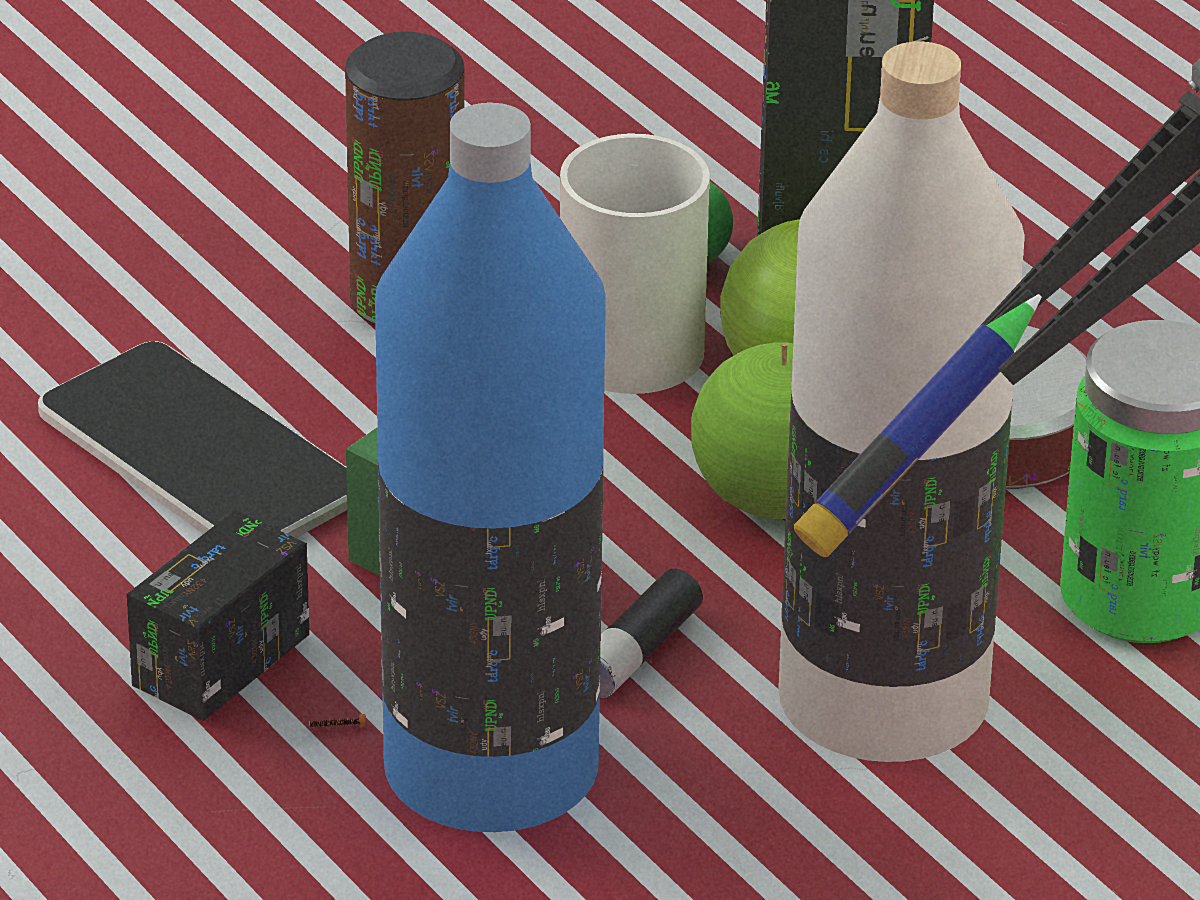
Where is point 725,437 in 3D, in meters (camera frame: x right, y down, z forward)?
(0.054, -0.005, 2.130)

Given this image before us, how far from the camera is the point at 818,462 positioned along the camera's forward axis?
6.451 feet

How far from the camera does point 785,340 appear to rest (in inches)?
86.37

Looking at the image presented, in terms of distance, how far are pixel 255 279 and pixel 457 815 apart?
397mm

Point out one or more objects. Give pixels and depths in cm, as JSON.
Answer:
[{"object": "box", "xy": [218, 614], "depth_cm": 203.3}, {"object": "battery", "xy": [646, 626], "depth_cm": 207.8}]

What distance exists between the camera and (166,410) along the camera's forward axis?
7.259 feet

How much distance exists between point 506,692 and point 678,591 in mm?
158

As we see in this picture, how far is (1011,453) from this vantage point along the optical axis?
7.120ft

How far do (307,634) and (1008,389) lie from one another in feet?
1.09

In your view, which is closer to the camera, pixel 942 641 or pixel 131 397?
pixel 942 641

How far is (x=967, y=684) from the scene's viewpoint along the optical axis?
2032mm

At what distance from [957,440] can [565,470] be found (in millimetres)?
159

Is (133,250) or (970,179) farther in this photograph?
(133,250)

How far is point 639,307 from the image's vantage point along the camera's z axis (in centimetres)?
221.2

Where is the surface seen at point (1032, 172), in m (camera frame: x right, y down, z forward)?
(0.208, -0.133, 2.387)

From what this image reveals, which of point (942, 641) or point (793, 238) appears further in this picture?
point (793, 238)

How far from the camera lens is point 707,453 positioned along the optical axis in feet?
7.02

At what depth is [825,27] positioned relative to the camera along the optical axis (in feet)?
7.18
